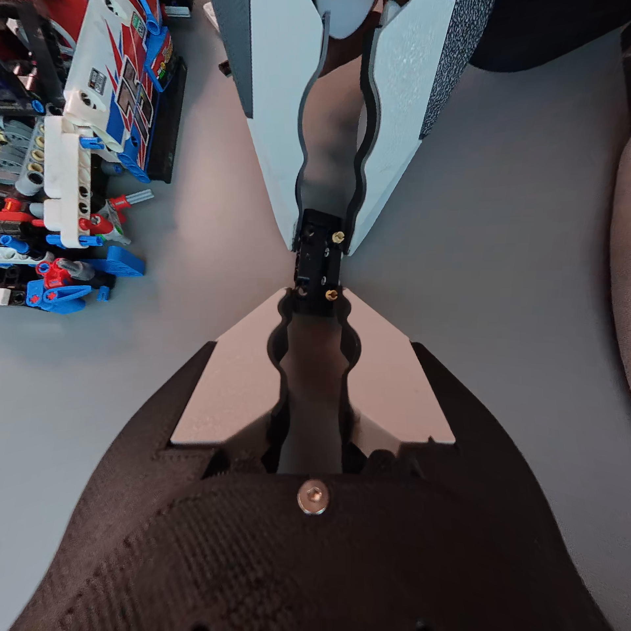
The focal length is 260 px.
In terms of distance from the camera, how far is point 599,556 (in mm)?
127

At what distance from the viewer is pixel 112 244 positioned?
0.534 feet

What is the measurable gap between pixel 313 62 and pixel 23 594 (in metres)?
0.260

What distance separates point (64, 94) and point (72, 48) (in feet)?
0.101

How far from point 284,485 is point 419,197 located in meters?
0.177

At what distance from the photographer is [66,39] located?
132 millimetres

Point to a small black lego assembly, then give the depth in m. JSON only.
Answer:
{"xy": [317, 266], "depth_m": 0.144}

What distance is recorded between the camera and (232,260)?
0.161 meters

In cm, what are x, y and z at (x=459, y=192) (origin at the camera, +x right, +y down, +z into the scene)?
(9.3, -8.0, 17.1)

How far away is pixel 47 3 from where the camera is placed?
0.134 metres

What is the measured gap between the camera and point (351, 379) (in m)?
0.080

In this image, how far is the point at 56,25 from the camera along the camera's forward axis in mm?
126

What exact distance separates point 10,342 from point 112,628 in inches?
7.23

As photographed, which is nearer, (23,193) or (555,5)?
(23,193)

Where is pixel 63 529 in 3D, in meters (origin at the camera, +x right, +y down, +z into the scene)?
(-0.123, 0.104, 0.129)

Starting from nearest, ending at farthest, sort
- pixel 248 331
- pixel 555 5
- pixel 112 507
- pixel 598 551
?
pixel 112 507
pixel 248 331
pixel 598 551
pixel 555 5

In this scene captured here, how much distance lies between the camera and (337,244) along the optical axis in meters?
0.147

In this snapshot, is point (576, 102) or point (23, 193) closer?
point (23, 193)
